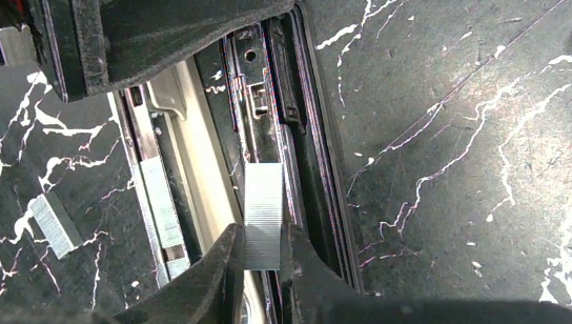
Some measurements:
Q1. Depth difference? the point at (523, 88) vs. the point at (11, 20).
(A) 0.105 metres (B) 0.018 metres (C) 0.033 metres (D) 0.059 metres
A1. D

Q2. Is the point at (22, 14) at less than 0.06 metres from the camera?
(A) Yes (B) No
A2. B

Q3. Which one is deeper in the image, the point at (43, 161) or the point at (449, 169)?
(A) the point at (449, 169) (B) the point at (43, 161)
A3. B

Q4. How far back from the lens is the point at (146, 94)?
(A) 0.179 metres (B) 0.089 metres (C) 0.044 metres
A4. A

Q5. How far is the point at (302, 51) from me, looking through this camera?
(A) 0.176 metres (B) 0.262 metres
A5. A

